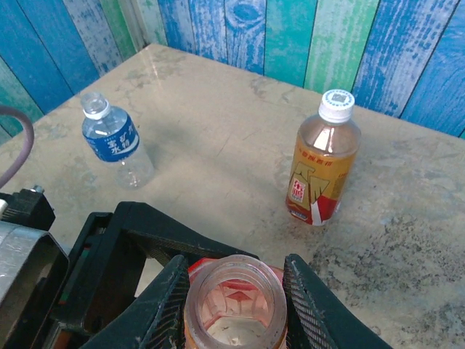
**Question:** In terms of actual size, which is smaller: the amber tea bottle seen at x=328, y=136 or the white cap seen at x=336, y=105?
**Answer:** white cap

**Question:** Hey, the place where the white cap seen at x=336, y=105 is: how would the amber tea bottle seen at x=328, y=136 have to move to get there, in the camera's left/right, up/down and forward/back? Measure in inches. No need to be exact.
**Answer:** right by 0 / up by 1 / back by 1

